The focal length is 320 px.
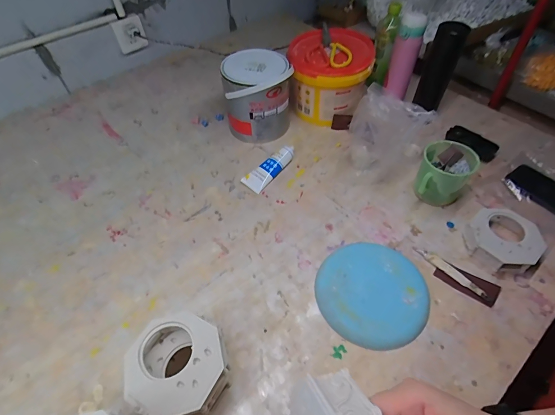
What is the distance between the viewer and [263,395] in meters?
0.466

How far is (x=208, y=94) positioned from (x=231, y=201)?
1.371ft

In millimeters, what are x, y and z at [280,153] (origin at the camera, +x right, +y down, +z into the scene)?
(7, -126, 744)

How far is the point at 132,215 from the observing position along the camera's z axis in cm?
68.0

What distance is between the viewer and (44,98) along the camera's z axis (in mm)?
977

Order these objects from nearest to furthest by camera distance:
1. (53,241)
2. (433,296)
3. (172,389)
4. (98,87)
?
(172,389) → (433,296) → (53,241) → (98,87)

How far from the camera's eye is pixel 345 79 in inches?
29.27

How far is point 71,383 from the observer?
1.586ft

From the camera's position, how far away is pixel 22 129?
82.9cm

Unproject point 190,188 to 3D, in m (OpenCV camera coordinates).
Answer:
(-0.197, -0.043, 0.725)

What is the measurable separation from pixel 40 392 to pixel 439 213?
2.510 ft

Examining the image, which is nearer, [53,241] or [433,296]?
[433,296]

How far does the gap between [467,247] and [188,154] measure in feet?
2.122

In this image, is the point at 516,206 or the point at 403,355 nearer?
the point at 403,355

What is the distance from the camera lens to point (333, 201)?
695 mm

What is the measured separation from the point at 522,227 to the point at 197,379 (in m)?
0.639

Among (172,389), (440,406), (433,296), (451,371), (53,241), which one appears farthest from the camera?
(53,241)

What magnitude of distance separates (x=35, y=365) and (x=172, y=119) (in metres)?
0.632

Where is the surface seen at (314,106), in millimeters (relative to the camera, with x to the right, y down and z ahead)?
(96, -259, 823)

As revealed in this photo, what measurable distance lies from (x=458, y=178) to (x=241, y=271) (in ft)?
1.476

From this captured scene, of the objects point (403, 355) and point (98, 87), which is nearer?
point (403, 355)

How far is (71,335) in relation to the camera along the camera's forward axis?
52.4 centimetres

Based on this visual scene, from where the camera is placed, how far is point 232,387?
0.470 metres
